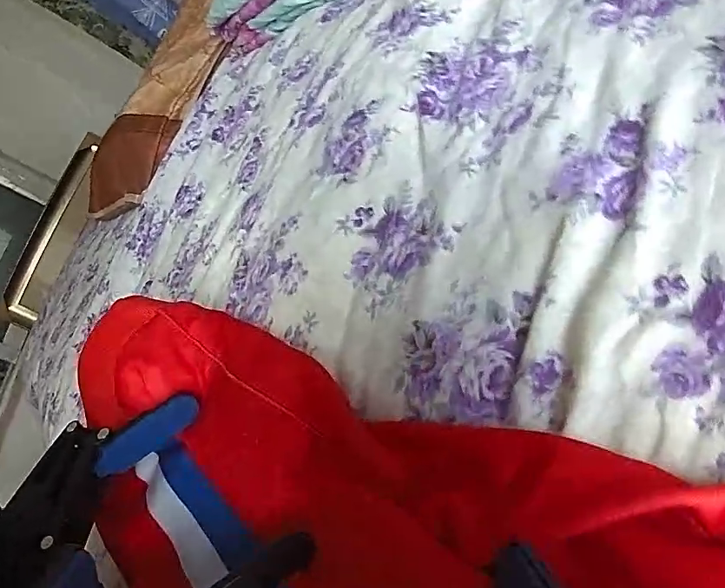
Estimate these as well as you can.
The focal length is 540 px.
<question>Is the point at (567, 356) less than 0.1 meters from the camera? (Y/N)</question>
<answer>N</answer>
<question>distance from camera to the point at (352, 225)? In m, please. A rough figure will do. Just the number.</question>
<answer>0.26</answer>
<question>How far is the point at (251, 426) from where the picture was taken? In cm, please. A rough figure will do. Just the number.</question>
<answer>22</answer>
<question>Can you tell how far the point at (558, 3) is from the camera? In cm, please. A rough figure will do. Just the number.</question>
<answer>23</answer>
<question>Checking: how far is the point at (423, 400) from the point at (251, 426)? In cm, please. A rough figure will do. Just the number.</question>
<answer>8</answer>
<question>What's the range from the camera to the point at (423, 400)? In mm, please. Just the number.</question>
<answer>181</answer>
